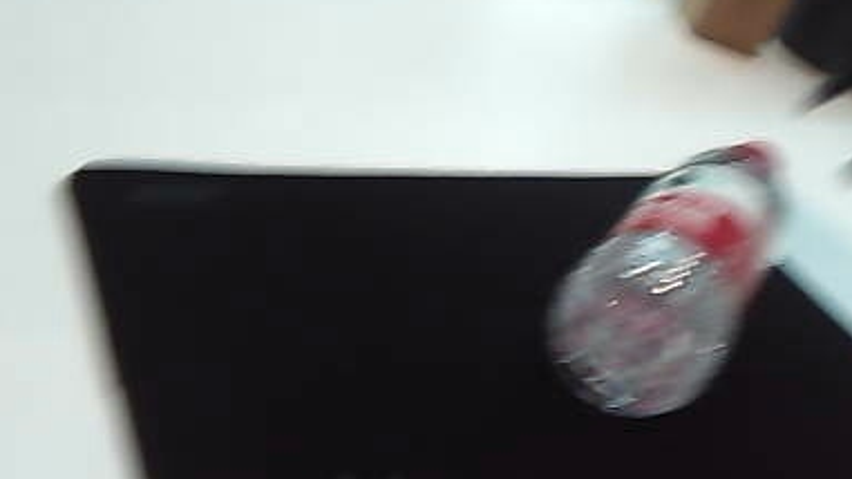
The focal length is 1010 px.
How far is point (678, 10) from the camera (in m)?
0.898
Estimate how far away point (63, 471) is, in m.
0.288
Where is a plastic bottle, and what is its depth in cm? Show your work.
Pixel: (640, 323)
Edge pixels: (619, 222), (736, 329)
Size in pixels = √((736 - 619)² + (329 - 222)²) = 159 px
Actual size ≈ 6.0 cm
Distance = focal length · actual size / size in pixels = 1010 · 6.0 / 159 = 38.1 cm
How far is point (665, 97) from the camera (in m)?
0.715
